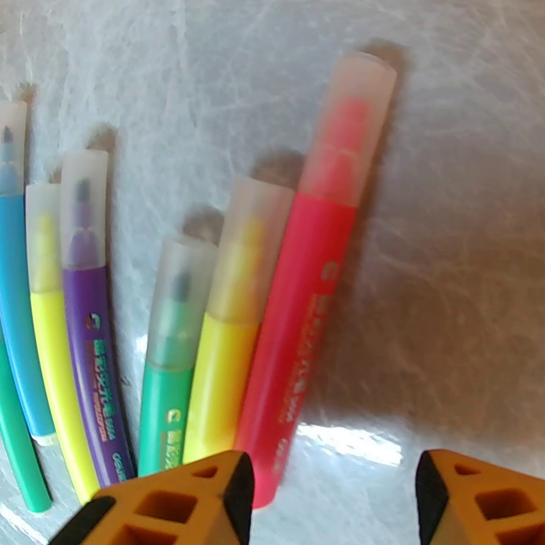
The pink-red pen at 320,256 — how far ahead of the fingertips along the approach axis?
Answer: The pink-red pen at 320,256: 0.032 meters.
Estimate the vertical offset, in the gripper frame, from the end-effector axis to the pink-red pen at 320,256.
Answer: It's 0.036 meters up in the gripper's frame.
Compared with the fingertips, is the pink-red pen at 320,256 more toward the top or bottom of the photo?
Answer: The pink-red pen at 320,256 is nearer the top of the photo than the fingertips.
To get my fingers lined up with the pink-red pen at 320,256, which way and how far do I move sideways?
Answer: That's 0.003 meters left.
